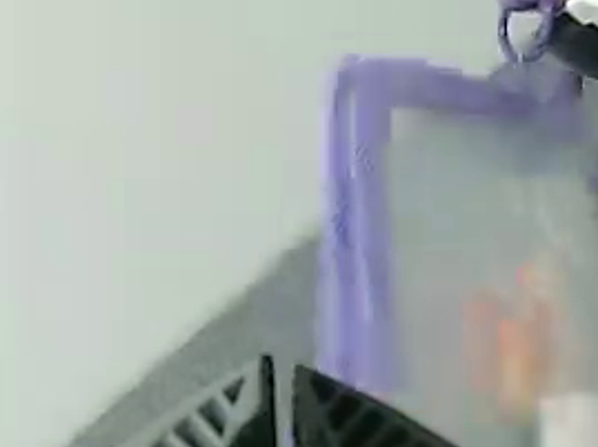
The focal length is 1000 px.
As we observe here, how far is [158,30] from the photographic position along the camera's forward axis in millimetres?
537

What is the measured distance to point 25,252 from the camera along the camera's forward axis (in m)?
0.525

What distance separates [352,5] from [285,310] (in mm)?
187

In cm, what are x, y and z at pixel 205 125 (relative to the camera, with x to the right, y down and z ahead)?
(-5.2, -5.5, 56.2)

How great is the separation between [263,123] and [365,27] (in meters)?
0.089

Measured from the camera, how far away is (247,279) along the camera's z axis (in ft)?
1.950

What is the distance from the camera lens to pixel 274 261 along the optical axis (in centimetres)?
60.0

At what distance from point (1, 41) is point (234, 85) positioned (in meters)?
0.129

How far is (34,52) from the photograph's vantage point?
0.506 meters

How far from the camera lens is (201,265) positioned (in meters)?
0.578

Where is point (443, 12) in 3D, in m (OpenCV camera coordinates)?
(0.092, -0.134, 0.633)

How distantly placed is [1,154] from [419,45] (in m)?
0.265

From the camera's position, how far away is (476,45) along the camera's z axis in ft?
2.135

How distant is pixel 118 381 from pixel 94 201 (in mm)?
104

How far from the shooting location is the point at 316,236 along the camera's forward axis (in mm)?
598

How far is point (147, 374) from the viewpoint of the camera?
0.571 meters

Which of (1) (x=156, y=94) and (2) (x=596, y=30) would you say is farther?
(1) (x=156, y=94)

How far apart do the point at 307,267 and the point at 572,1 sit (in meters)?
0.338

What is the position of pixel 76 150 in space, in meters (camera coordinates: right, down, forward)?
(-0.115, -0.038, 0.527)
